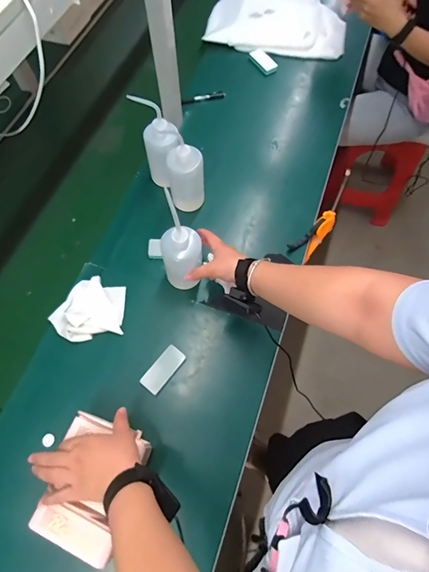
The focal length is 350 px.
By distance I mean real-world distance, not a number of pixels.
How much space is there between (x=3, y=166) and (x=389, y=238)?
1.508 m

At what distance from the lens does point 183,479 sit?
628 mm

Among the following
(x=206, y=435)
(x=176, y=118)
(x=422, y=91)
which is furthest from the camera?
(x=422, y=91)

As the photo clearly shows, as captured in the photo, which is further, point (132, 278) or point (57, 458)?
point (132, 278)

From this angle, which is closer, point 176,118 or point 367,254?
point 176,118

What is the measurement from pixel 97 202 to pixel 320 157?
63.4 centimetres

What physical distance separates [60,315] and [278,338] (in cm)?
43.7

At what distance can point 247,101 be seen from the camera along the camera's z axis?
94.5 cm

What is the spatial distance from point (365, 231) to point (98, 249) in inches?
49.64

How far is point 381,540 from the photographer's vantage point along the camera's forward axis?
0.779ft

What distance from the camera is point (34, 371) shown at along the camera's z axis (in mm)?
658

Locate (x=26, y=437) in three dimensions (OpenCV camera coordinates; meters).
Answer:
(-0.337, 0.271, 0.625)

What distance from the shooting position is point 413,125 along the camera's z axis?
3.686 feet

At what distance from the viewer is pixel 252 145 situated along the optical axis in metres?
0.908

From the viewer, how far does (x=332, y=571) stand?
23.4 cm

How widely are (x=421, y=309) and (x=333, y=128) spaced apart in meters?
0.779

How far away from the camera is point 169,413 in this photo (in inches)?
26.01

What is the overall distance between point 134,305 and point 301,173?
551 mm

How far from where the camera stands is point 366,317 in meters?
0.404

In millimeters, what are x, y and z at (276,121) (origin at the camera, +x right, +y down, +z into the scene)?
(165, -441, 926)

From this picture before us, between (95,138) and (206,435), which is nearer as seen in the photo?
(206,435)

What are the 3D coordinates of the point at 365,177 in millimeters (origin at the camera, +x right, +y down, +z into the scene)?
(619, -446, 1444)

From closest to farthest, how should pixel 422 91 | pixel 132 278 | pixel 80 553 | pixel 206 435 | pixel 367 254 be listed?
pixel 80 553, pixel 206 435, pixel 132 278, pixel 422 91, pixel 367 254
